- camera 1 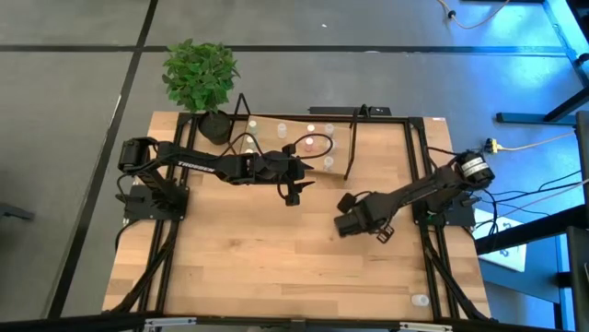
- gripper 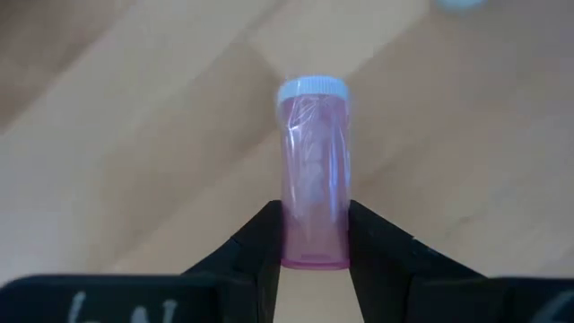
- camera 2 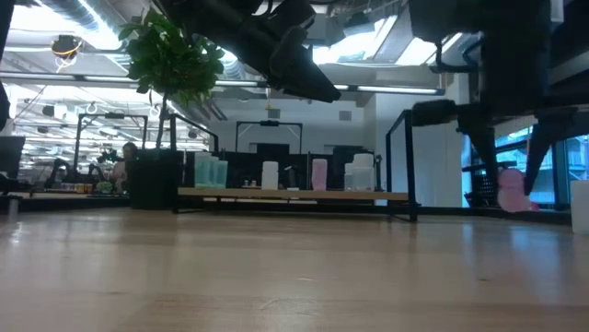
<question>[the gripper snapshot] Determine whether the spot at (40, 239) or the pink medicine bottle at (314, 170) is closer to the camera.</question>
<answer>pink medicine bottle at (314, 170)</answer>
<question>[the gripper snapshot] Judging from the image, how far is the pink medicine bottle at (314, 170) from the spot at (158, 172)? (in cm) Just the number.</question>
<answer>10.0</answer>
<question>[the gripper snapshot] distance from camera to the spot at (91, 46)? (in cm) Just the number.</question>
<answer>14.9</answer>
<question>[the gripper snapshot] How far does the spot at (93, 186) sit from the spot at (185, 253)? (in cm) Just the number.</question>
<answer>6.3</answer>
